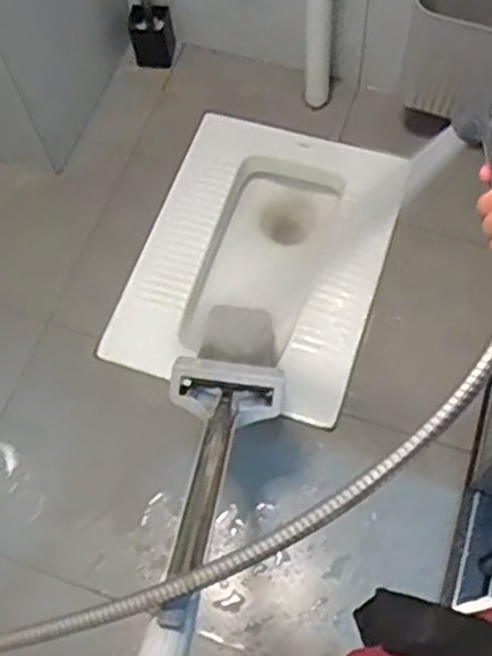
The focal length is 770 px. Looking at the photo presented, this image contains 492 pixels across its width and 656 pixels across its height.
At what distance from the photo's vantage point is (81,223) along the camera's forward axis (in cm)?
153.2

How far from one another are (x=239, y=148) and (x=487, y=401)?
723 mm

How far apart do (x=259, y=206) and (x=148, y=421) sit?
0.596 m

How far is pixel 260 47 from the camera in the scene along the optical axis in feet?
5.179

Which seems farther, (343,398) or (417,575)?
(343,398)

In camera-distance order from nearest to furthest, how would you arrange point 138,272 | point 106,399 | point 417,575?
1. point 417,575
2. point 106,399
3. point 138,272

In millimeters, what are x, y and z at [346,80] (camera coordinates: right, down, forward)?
(209, -517, 1583)

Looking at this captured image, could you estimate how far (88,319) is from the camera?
1443 mm

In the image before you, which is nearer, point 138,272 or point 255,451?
point 255,451

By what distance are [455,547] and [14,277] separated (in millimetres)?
918

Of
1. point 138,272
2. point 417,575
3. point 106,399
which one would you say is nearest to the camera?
point 417,575

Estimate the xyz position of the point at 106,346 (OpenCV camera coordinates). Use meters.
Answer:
(-0.255, 0.033, 1.414)

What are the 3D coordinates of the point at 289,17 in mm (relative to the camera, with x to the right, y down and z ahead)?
(85, -602, 1470)

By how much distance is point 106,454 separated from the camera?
132.4cm

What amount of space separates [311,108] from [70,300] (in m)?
0.645

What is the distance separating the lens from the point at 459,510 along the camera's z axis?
1.253 metres

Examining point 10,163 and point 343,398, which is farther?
point 10,163

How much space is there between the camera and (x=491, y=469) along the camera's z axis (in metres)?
1.234

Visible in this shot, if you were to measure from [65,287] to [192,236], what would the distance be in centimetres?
26.9

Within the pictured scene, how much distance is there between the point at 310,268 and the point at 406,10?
514 millimetres

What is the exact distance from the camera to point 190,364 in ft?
3.410

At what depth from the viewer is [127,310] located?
1.454 m

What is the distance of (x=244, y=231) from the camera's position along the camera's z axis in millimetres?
1527
